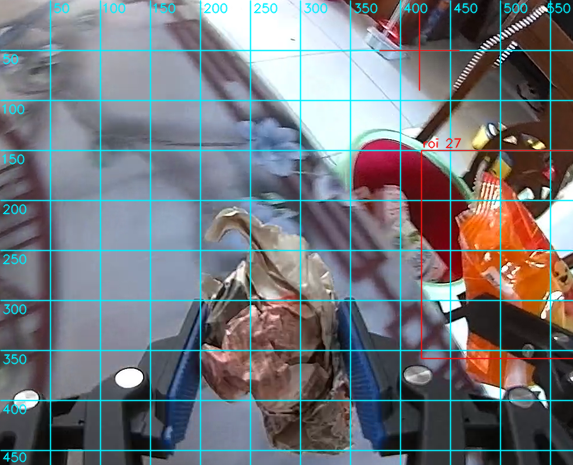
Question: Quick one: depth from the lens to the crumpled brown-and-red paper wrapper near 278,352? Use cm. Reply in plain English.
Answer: Approximately 9.1 cm.

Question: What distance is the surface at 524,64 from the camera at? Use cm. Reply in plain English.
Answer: The camera is 247.6 cm from the surface at 524,64.

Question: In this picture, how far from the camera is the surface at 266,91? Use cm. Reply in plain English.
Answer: Depth: 34.6 cm.

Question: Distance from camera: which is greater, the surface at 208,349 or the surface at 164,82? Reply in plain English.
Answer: It would be the surface at 164,82.

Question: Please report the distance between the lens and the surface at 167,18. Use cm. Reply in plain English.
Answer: The surface at 167,18 sits about 36.4 cm away.

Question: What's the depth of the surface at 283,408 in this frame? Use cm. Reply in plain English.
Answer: Roughly 9.2 cm from the viewpoint.

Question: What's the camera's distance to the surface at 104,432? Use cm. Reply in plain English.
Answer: 5.5 cm or so.

